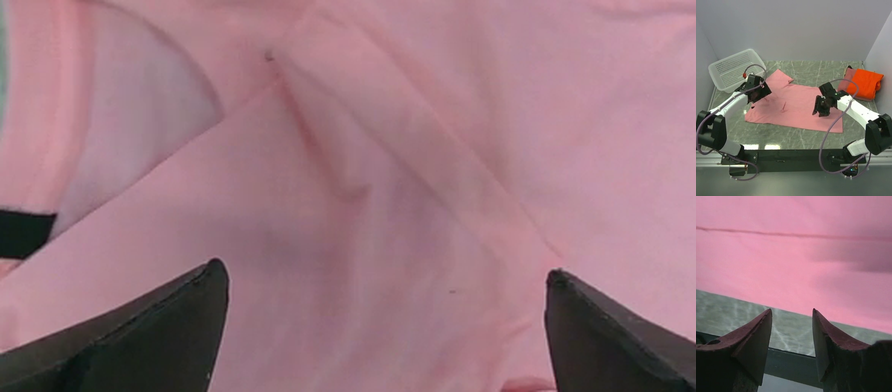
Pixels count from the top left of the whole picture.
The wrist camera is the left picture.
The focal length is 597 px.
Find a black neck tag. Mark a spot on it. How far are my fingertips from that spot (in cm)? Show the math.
Where the fingertips would meet: at (384, 281), depth ≈ 14.9 cm
Black neck tag: at (15, 234), depth ≈ 19.5 cm
Ahead = object depth − fingertip depth = 19.5 − 14.9 = 4.6 cm
Right of the fingertips ≈ -12.4 cm
Down from the fingertips ≈ -1.0 cm
Distance = √(ahead² + right² + down²) = √(4.6² + (-12.4)² + (-1.0)²) = 13.3 cm
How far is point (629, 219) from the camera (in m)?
0.29
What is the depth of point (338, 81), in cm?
22.3
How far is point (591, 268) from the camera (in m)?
0.29
